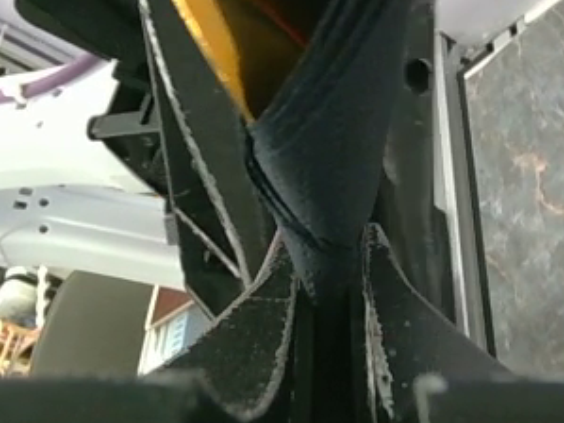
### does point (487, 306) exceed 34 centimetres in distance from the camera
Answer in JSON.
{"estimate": true}

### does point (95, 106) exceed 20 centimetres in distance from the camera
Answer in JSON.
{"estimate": true}

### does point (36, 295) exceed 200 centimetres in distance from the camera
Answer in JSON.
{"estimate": true}

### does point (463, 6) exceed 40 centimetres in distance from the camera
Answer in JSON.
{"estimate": true}

